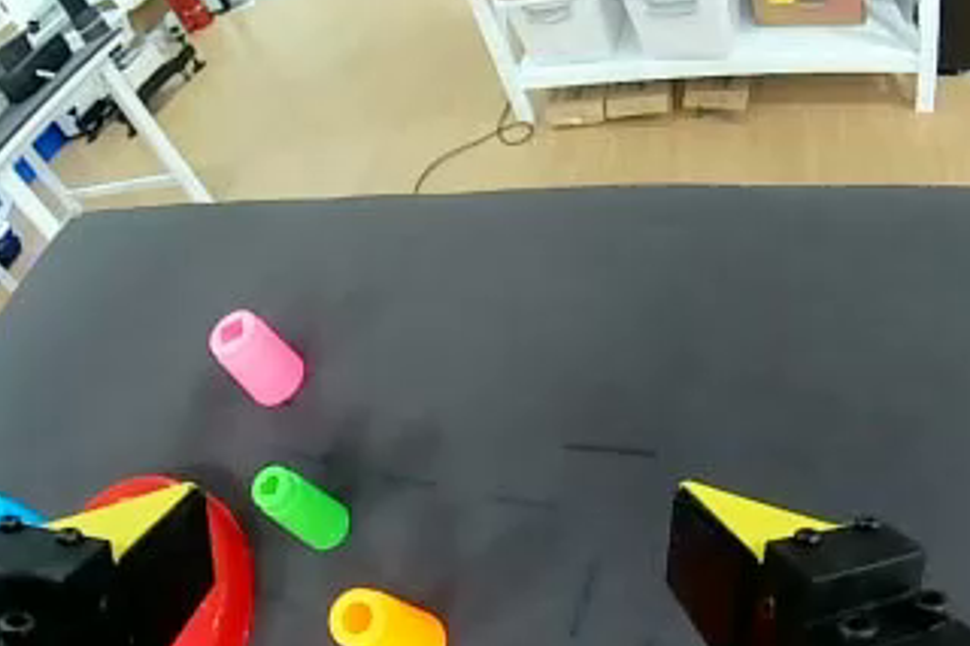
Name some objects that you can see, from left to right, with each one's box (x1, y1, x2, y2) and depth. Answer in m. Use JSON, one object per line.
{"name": "pink plastic cup", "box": [209, 309, 306, 406], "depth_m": 0.366}
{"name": "green plastic cup", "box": [252, 464, 352, 552], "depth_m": 0.286}
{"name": "cardboard box", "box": [540, 85, 606, 127], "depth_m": 1.668}
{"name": "cardboard box", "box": [603, 82, 673, 121], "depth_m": 1.579}
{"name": "cardboard box", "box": [682, 79, 752, 115], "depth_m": 1.499}

